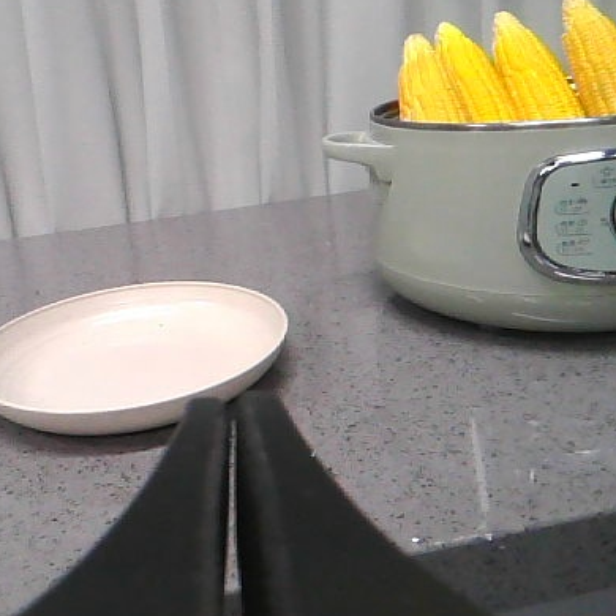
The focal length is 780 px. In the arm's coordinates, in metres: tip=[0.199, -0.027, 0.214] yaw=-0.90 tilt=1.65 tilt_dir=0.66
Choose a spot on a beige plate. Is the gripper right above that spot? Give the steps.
Beige plate: at (130, 351)
Where the gripper would land: below the picture
Error right in the picture ≈ -0.079 m
Error up in the picture ≈ 0.373 m
Picture right, in the arm's axes = (cos(yaw), sin(yaw)) = (cos(-0.90), sin(-0.90)) = (0.622, -0.783)
Picture up, in the arm's axes = (-sin(yaw), cos(yaw)) = (0.783, 0.622)
Move = error right × picture right + error up × picture up = -0.079 × (0.622, -0.783) + 0.373 × (0.783, 0.622) = (0.243, 0.294) m
New position = tip + move = (0.199, -0.027) + (0.243, 0.294) = (0.442, 0.267) m
Length of the move = √(0.243² + 0.294²) = 0.381 m
Lined up (within 0.02 m)? 0.381 ≥ 0.02, so no
